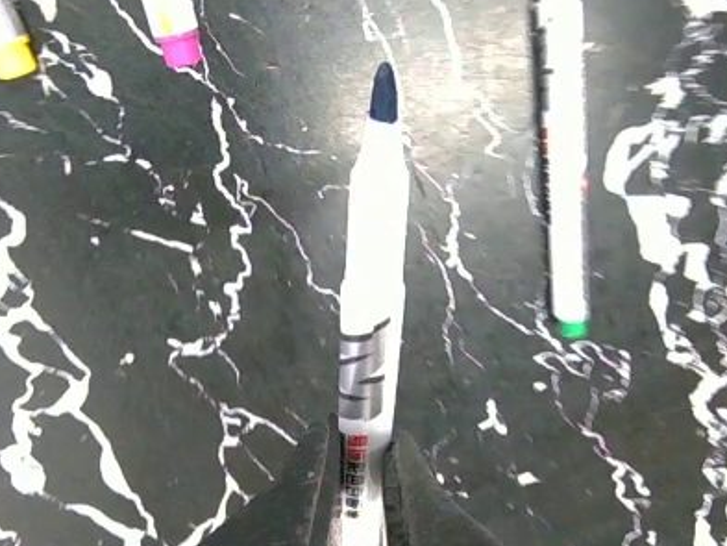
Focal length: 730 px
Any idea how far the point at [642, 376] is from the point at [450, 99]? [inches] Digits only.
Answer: 4.9
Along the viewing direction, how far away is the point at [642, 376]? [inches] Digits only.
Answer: 10.0
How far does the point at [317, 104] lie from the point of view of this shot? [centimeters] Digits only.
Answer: 19.7
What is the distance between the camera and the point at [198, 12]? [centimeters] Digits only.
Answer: 18.3
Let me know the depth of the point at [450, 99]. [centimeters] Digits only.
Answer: 20.0
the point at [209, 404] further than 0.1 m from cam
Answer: yes
